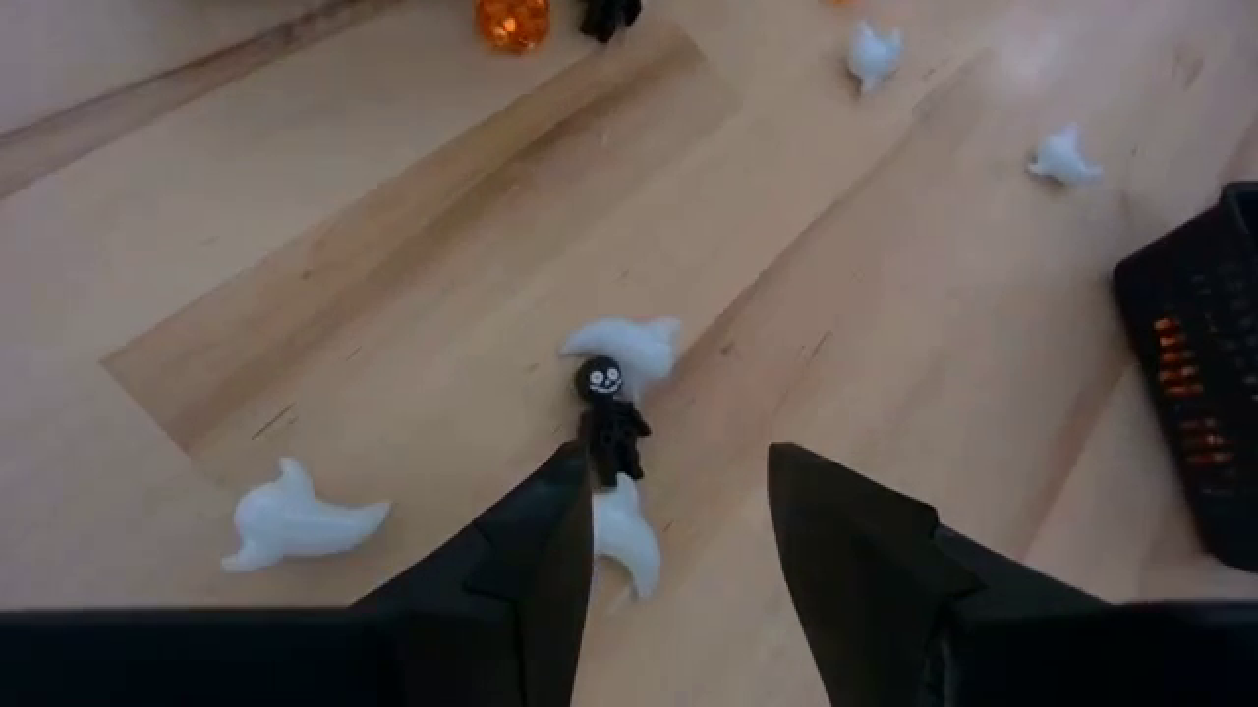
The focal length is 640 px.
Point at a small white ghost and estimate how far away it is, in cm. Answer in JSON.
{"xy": [1058, 163], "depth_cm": 27.6}
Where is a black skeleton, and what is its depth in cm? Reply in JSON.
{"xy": [614, 425], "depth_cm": 17.3}
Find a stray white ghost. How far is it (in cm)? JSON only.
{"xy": [289, 527], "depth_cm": 14.2}
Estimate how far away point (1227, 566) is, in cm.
26.2
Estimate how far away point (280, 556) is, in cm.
14.1
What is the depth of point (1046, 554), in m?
0.229
